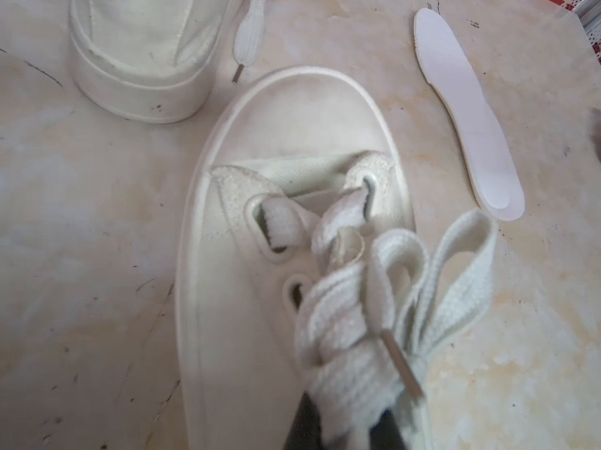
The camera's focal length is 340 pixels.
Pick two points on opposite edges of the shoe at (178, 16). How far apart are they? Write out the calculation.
True size ≈ 12.9 cm
Endpoints: (69, 16), (263, 16)
Size in pixels = 263 - 69 = 194 px
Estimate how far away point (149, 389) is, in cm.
17.0
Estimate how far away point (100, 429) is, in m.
0.157
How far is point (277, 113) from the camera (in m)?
0.125
